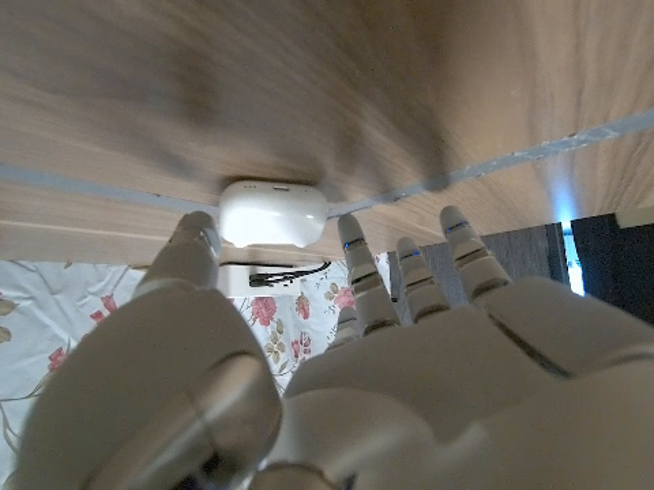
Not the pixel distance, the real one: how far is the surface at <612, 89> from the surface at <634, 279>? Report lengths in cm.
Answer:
157.0
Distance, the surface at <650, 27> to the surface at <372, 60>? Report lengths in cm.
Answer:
7.5
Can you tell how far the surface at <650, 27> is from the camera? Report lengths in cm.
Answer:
7.9
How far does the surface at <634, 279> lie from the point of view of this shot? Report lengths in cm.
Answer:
116.8
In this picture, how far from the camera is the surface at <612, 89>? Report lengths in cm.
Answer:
10.3
